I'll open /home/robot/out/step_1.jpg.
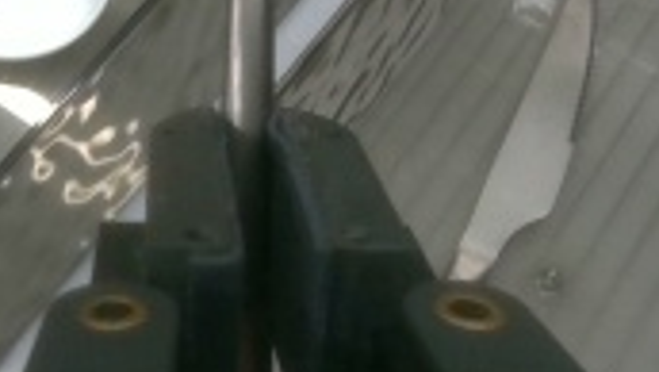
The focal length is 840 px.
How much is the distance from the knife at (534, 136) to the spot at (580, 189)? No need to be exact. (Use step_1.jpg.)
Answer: 0.02 m
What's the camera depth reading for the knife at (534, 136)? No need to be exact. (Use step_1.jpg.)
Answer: 0.28 m
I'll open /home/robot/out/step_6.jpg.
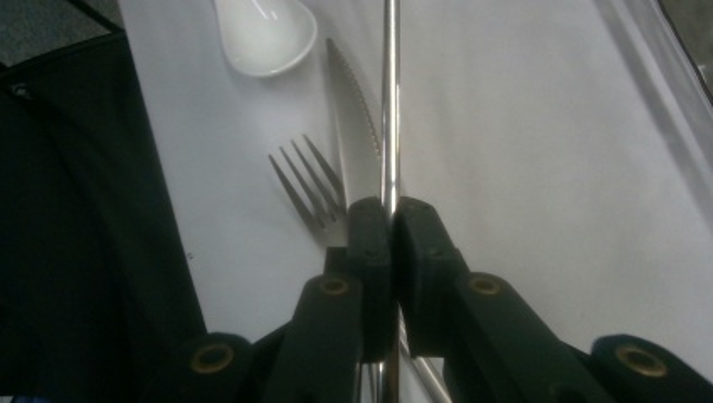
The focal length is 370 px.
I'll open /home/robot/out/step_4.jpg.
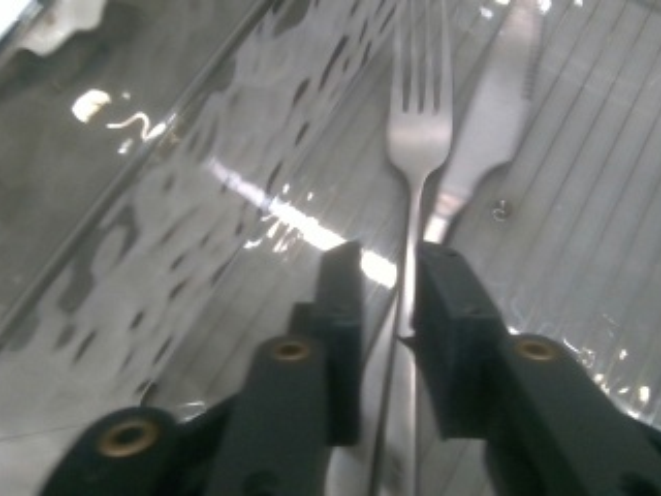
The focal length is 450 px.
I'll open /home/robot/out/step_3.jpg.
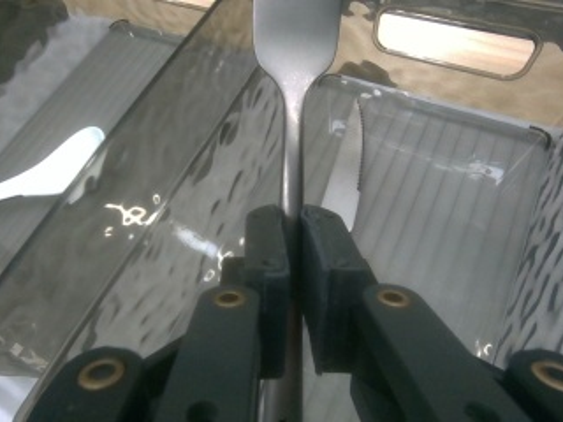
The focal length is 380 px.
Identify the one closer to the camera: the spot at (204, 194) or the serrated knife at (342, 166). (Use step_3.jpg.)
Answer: the spot at (204, 194)
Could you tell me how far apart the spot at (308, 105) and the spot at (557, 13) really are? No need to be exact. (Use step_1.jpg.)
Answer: 0.12 m
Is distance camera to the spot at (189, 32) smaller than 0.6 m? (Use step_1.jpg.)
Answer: yes
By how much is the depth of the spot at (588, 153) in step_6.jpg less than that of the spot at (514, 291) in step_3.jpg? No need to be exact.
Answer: 0.04 m
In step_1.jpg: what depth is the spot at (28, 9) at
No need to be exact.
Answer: 0.29 m
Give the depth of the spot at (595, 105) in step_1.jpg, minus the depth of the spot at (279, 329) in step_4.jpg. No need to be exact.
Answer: 0.13 m
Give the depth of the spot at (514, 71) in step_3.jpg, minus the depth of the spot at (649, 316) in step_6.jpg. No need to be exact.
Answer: 0.07 m
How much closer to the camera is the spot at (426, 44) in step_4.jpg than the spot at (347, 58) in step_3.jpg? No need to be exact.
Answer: 0.08 m
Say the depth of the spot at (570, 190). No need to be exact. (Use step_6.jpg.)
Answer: 0.16 m
